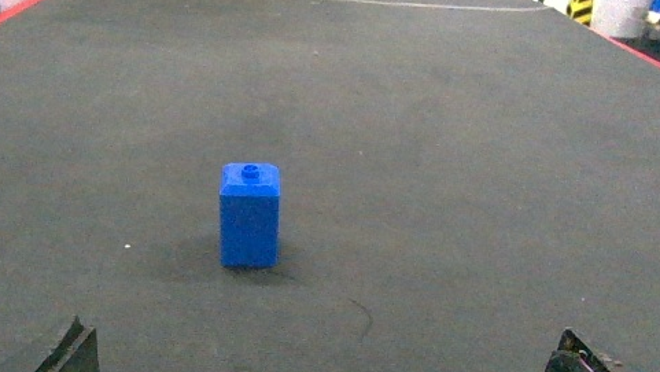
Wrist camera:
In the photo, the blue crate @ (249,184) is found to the left of the gripper.
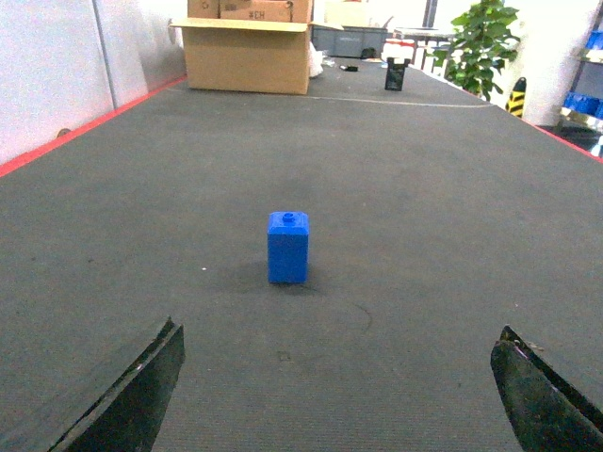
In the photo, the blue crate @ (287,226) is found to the left of the gripper.
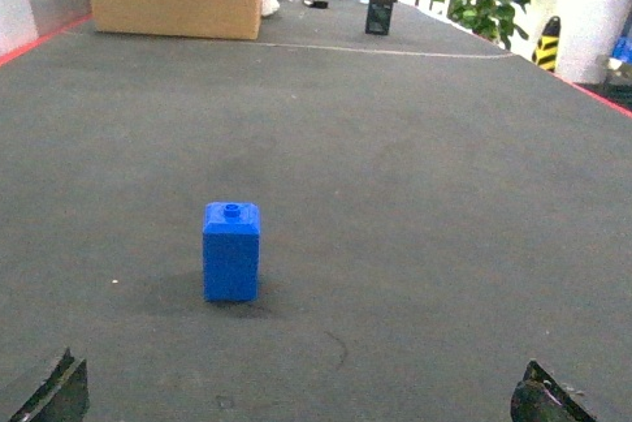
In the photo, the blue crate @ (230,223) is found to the left of the gripper.
